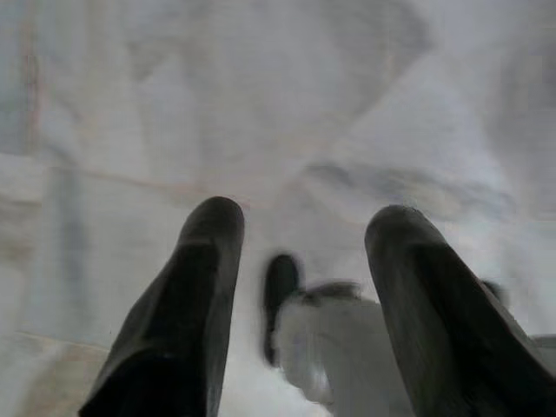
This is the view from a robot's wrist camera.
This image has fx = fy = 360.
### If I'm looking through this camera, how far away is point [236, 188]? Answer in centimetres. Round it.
Around 64 cm.

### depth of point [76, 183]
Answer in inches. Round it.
I'd estimate 25 in.

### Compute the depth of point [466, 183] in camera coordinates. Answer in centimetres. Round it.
The depth is 66 cm.

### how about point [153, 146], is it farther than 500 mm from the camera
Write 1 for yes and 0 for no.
1

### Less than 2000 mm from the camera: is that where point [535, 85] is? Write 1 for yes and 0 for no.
1

